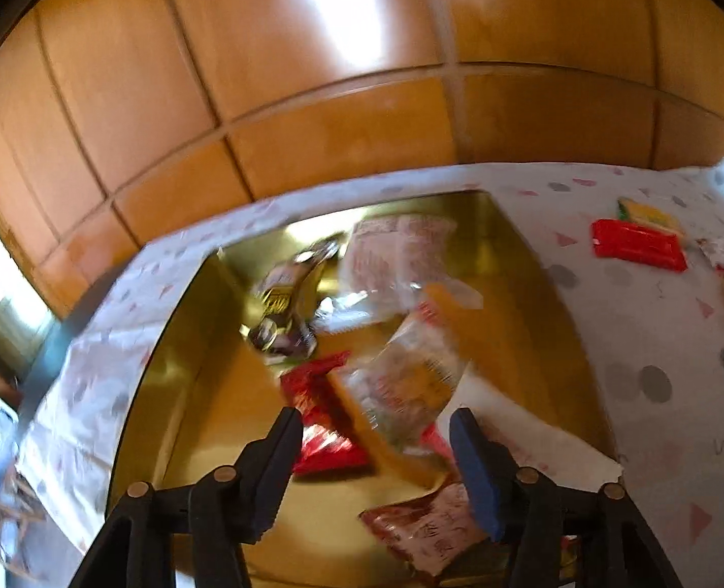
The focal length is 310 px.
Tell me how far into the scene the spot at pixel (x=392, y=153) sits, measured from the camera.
18 in

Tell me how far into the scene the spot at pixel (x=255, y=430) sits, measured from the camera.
7 in

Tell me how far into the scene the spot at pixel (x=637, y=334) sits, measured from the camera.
6 in

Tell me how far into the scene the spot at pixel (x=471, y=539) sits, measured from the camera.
4 in

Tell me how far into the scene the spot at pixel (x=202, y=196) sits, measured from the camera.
21 in

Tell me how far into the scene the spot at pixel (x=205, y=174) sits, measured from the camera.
20 in

